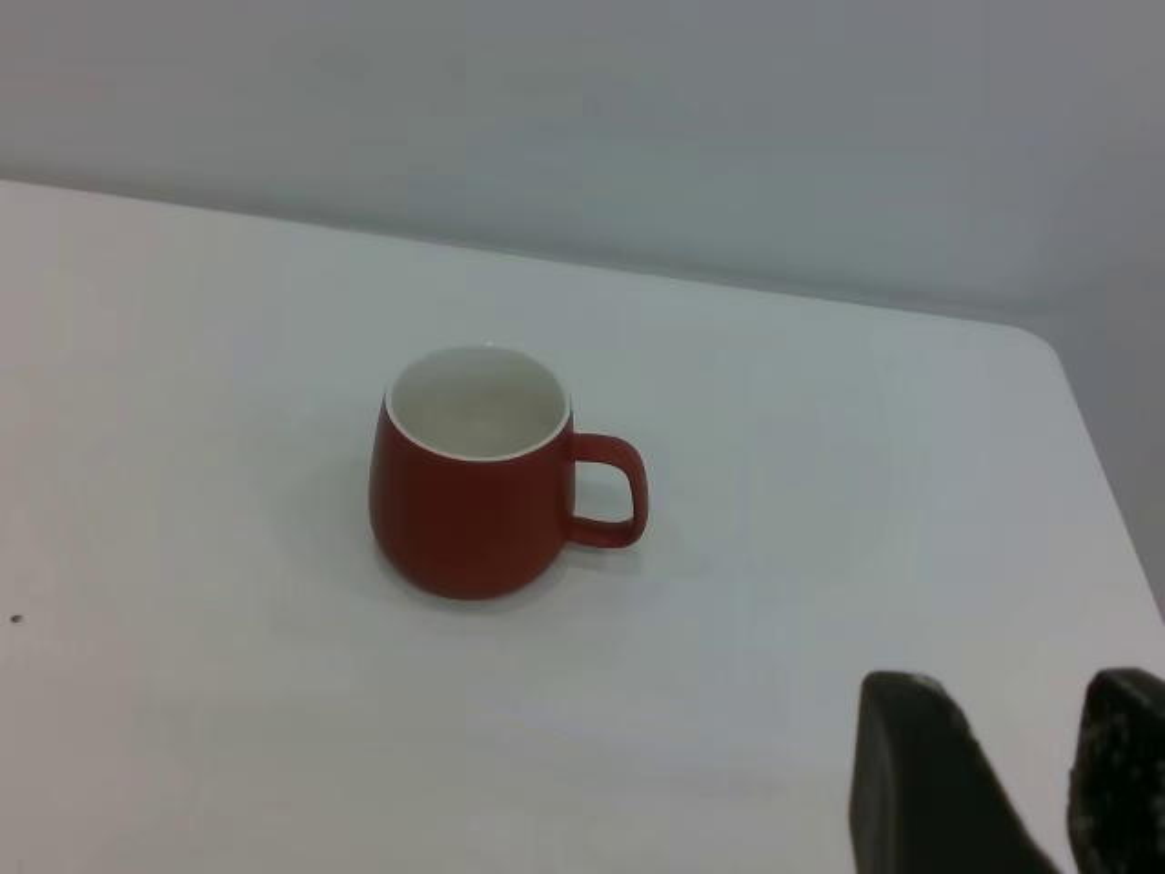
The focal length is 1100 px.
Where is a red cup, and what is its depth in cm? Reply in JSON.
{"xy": [476, 477], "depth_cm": 44.8}
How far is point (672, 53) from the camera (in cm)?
62.6
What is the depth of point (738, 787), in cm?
43.5
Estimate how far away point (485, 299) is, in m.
0.649
